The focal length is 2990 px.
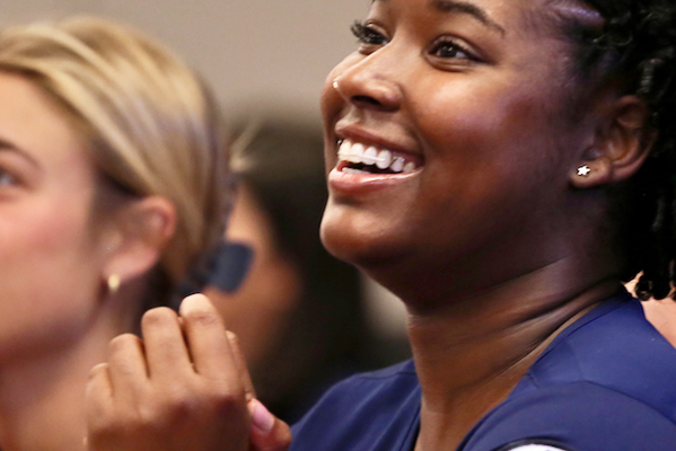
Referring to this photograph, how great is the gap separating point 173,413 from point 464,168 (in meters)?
0.27

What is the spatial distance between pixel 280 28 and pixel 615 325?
840 cm

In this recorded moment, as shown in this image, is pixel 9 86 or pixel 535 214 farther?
pixel 9 86

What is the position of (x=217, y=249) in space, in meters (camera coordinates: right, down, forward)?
(-0.14, 0.03, 3.46)

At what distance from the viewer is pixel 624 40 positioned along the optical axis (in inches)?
83.0

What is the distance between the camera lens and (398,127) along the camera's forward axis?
218 centimetres

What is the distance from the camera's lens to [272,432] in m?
2.42

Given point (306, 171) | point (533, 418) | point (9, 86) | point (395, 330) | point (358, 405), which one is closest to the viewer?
point (533, 418)

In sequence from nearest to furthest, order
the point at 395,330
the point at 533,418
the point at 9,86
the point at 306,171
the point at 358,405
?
the point at 533,418 → the point at 358,405 → the point at 9,86 → the point at 306,171 → the point at 395,330

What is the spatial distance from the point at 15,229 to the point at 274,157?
236 centimetres

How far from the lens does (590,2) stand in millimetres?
2114

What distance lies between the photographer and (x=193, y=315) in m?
2.19

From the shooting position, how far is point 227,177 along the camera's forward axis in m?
3.50

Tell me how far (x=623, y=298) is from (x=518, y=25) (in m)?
0.26

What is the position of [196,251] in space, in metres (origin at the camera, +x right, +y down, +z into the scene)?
(-0.16, 0.03, 3.39)

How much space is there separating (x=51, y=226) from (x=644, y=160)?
3.82ft

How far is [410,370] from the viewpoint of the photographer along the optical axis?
8.51ft

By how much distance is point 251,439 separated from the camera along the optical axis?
2.38 metres

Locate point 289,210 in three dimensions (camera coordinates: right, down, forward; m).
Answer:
(-0.09, -0.03, 5.62)

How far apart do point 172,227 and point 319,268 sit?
7.84ft

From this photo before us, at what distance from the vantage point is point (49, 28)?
3412mm

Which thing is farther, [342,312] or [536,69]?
[342,312]

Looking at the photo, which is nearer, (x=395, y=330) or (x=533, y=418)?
(x=533, y=418)
